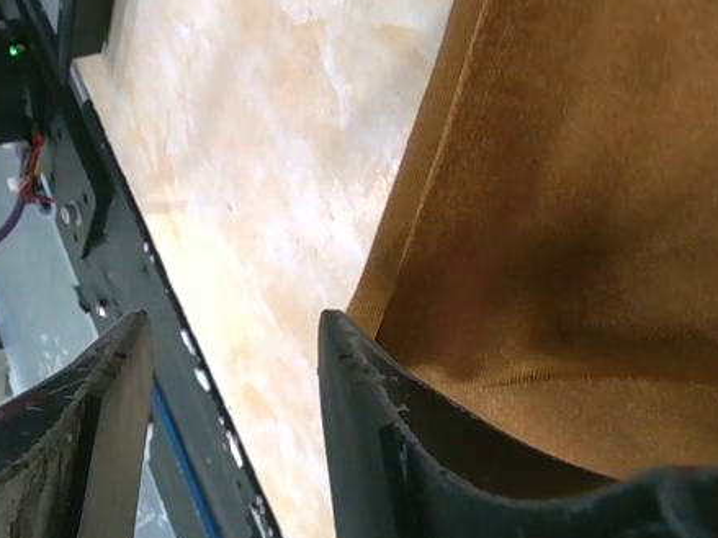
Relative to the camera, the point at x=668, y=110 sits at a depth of 10.6 centimeters.
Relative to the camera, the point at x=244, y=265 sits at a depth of 23.8 centimeters.
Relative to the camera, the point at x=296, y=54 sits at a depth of 18.0 centimeters.
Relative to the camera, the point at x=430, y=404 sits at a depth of 9.8 centimeters.
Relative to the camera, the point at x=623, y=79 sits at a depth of 10.9 centimeters.
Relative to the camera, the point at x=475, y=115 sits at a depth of 12.2 centimeters.
